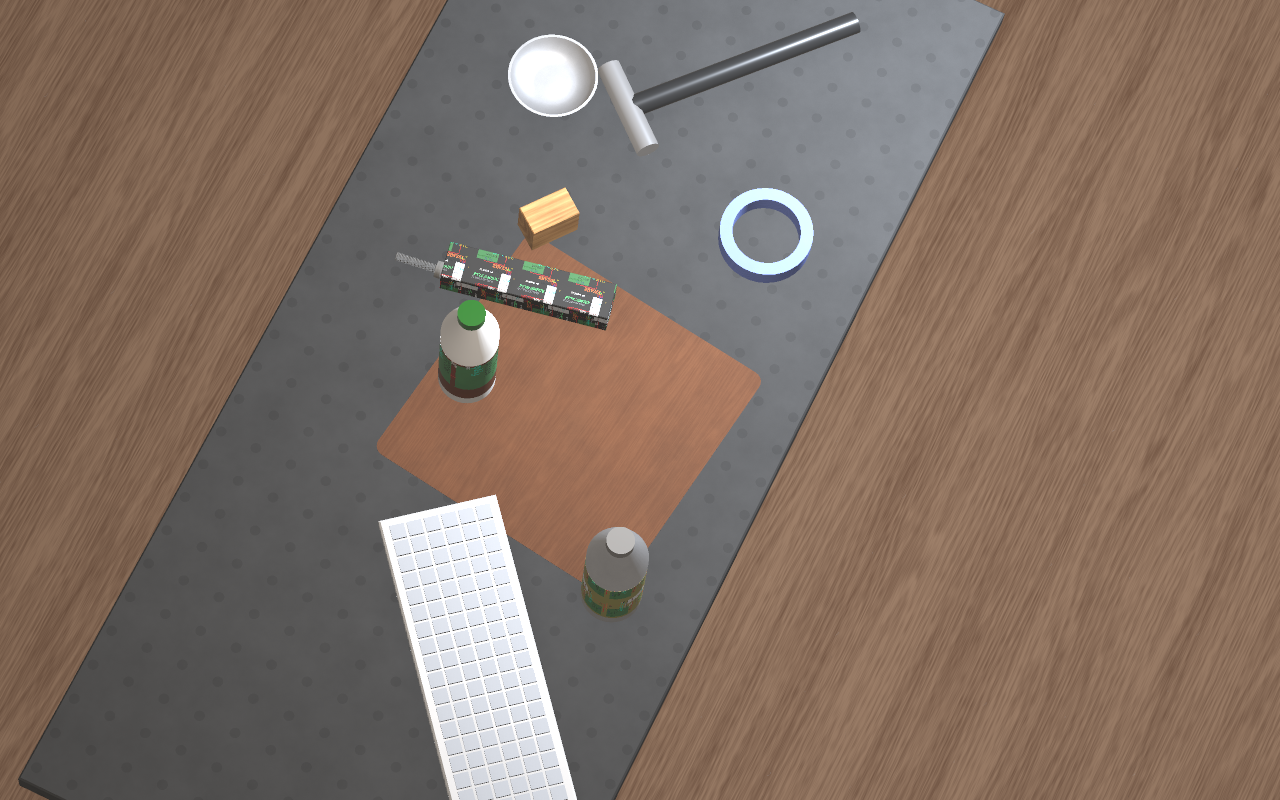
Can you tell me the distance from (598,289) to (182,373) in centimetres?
100.1

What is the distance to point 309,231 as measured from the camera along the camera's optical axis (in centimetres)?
595.6

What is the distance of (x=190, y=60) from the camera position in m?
6.031

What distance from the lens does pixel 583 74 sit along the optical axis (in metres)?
5.157

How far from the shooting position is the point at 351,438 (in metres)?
4.995

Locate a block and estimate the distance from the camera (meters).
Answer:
(548, 218), 5.048 meters

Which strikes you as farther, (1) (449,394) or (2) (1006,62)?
(2) (1006,62)

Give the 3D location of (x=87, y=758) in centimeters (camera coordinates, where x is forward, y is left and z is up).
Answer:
(484.9, 58.1, -37.7)

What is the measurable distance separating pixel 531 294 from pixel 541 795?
22.08 inches

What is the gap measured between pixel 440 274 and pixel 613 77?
0.303 m

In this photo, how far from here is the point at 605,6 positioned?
17.051 ft

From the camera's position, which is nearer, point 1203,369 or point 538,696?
point 538,696

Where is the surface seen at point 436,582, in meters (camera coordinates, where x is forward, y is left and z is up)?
(4.928, 0.217, -0.195)

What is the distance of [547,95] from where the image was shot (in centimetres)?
514.9

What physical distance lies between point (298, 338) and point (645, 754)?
948 millimetres

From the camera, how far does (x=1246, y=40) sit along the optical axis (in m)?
6.139

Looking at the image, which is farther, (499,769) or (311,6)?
(311,6)

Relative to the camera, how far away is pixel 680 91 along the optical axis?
514.0 centimetres
